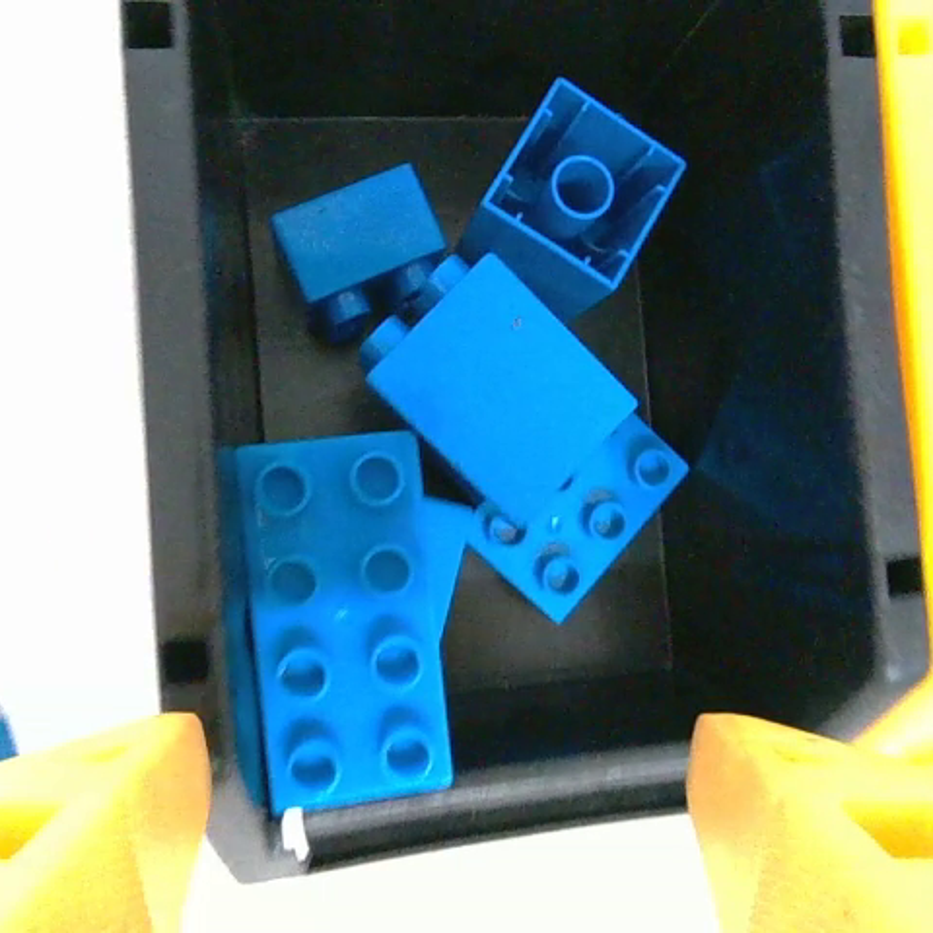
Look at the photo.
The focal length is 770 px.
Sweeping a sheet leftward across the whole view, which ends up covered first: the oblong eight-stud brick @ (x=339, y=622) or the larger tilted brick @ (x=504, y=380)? the larger tilted brick
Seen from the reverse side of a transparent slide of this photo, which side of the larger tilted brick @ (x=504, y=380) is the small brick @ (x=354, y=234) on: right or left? right
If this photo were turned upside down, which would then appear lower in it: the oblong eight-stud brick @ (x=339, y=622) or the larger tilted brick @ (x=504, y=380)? the larger tilted brick
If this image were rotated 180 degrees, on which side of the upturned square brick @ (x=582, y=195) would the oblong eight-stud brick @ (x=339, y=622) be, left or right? right
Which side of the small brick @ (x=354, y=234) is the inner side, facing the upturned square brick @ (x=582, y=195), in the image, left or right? right
